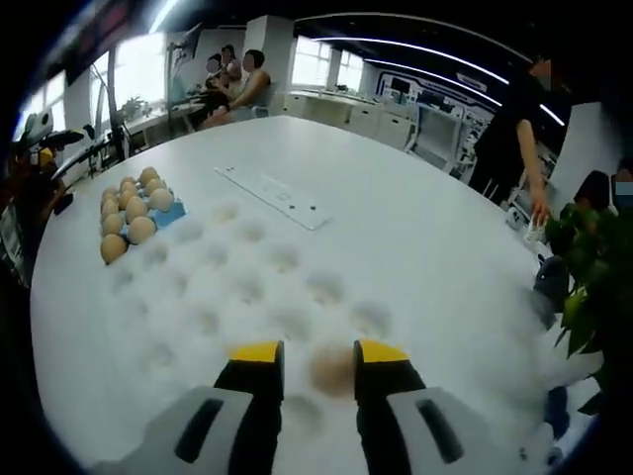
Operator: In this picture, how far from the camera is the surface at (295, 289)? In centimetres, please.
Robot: Approximately 19.3 cm.
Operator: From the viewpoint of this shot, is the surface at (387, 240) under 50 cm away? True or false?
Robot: True.
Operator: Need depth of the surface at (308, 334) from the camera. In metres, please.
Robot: Approximately 0.162 m.
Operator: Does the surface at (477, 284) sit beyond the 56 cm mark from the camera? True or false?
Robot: False.
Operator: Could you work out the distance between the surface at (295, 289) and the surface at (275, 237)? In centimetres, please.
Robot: Approximately 7.5 cm.
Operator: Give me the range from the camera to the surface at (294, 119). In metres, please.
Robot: Approximately 0.906 m.
